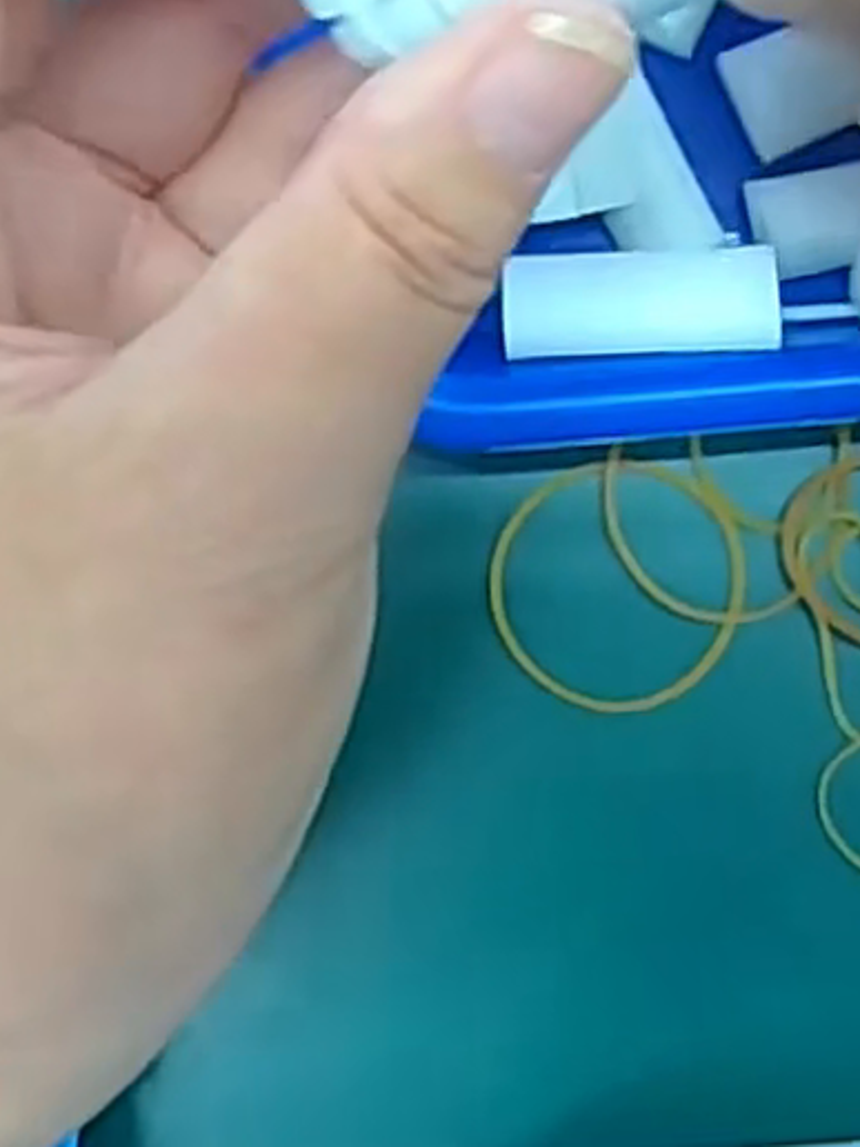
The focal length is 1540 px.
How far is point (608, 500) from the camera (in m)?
0.265
